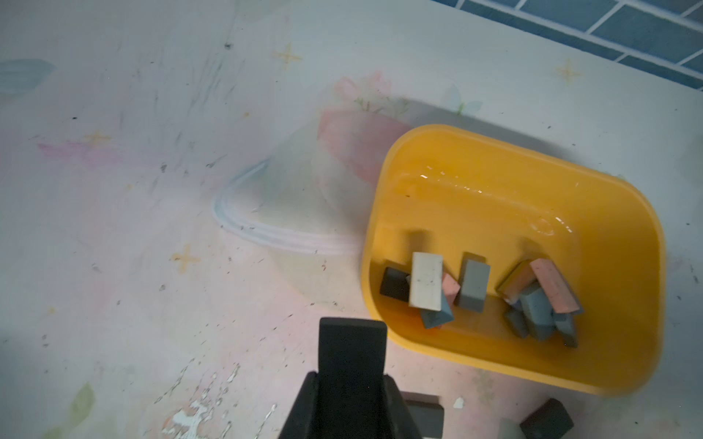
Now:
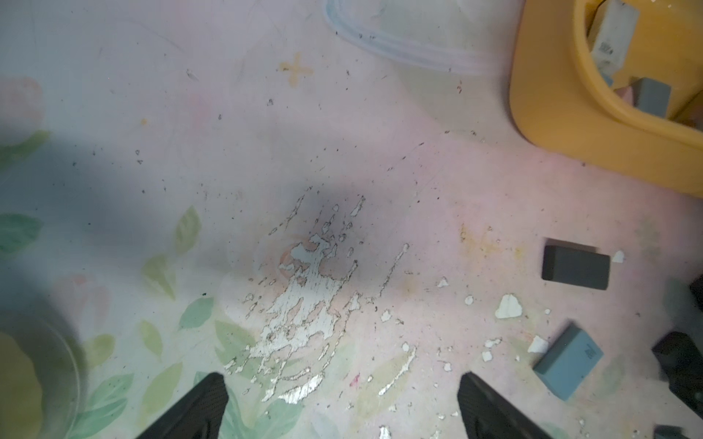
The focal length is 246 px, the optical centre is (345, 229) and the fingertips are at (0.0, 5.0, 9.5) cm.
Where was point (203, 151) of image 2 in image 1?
[101, 333]
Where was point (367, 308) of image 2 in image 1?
out of view
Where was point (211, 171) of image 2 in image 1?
[107, 349]
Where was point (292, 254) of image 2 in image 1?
[174, 420]
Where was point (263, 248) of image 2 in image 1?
[149, 416]
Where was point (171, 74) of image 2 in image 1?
[79, 268]
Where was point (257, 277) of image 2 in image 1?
out of view
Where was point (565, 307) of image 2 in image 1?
out of view
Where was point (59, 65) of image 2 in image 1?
out of view
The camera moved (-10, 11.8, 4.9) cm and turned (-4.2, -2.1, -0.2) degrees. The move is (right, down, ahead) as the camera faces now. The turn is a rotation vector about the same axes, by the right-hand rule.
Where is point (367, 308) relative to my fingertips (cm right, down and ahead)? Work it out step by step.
Match in image 1: out of view, so can't triangulate
Depth ≈ 17.6 cm
Right of the camera ≈ 1.6 cm
Down from the camera ≈ 5.2 cm
Offset = (right, down, depth) - fingertips = (1.6, 5.2, 17.6) - (0.0, 5.0, 9.5) = (1.6, 0.2, 8.1) cm
If I closed now, would that point be between the fingertips? no
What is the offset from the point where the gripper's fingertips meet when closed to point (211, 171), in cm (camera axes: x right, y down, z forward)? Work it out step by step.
Match in image 1: (107, 349)
Lens distortion: small, but non-square pixels can throw off triangulation
Depth ≈ 17.3 cm
Right of the camera ≈ -9.4 cm
Down from the camera ≈ -3.9 cm
Offset = (right, down, depth) - fingertips = (-9.4, -3.9, 17.3) - (0.0, 5.0, 9.5) = (-9.4, -8.9, 7.8) cm
If I closed now, would that point be between the fingertips? no
